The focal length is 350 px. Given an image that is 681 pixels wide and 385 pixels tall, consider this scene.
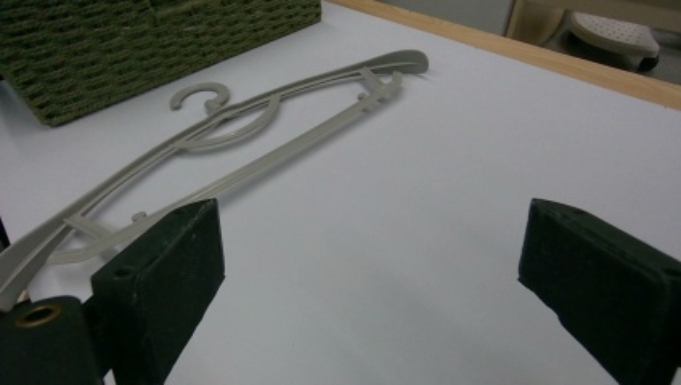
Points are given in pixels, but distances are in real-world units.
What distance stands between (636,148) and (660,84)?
6.72 inches

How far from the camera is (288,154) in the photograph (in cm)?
30.5

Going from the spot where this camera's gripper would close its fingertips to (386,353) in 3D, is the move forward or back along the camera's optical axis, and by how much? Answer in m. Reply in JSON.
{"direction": "forward", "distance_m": 0.081}

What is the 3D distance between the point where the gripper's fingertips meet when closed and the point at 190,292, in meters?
0.057

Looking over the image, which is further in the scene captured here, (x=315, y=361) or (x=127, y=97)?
(x=127, y=97)

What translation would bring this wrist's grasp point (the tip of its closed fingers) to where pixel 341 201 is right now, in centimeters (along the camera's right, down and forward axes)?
(-0.8, 0.1, 16.1)

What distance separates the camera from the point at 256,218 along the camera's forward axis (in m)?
0.266

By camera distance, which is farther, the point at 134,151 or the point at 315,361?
the point at 134,151

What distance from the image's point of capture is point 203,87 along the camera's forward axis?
1.319 feet

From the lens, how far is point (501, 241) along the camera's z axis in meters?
0.239

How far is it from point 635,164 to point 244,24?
44.0 cm

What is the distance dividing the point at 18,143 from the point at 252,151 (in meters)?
0.250

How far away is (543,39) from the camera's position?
64.11 inches

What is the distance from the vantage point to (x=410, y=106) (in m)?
0.355

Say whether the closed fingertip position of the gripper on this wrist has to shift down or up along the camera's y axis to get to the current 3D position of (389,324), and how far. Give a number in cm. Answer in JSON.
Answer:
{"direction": "down", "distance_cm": 7.1}

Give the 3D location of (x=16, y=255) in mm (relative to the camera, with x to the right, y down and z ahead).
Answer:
(-215, 43, 231)

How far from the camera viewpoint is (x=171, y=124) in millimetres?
359

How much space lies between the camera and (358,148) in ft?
1.032

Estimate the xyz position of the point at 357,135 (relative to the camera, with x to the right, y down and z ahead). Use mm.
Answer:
(16, -53, 328)

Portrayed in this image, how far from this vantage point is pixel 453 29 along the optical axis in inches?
20.14

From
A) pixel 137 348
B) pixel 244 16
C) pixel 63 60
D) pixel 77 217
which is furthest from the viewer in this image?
pixel 244 16

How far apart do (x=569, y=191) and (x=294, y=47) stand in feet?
1.200

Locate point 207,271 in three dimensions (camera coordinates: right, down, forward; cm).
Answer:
(-3.3, 2.0, 8.7)

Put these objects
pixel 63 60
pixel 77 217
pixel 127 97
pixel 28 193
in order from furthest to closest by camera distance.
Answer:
pixel 127 97 → pixel 63 60 → pixel 28 193 → pixel 77 217

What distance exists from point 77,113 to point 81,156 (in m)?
0.072

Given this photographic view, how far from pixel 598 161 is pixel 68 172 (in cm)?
46.3
